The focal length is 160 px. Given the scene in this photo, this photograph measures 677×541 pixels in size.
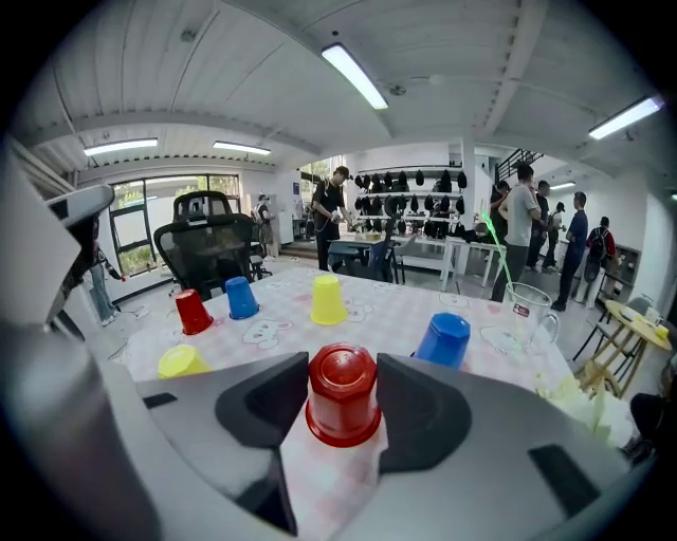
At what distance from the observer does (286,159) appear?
4.04 m

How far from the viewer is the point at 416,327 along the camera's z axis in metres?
0.27

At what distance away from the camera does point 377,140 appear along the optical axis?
2.80m

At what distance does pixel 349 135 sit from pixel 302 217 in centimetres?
354.6

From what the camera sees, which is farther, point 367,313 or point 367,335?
point 367,313

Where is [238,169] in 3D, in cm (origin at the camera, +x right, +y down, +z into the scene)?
(-297.2, -306.3, 362.5)

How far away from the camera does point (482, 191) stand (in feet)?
11.01

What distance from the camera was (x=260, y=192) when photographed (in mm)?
4324

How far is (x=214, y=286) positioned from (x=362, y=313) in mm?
835

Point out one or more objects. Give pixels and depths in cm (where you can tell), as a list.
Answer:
- blue cup (445,341): 14.6 cm
- yellow cup (181,361)
- glass mug (527,312)

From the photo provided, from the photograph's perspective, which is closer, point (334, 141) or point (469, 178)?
point (469, 178)

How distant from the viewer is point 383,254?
47.95 inches

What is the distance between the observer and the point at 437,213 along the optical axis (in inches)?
92.91

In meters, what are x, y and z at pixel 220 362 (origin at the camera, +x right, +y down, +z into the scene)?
(-0.187, 0.134, 0.193)

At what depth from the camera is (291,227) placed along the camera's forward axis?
5.16 meters

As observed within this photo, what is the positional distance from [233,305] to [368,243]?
73.93 inches

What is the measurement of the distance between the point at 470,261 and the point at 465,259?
0.31 meters

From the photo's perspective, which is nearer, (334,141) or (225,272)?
(225,272)
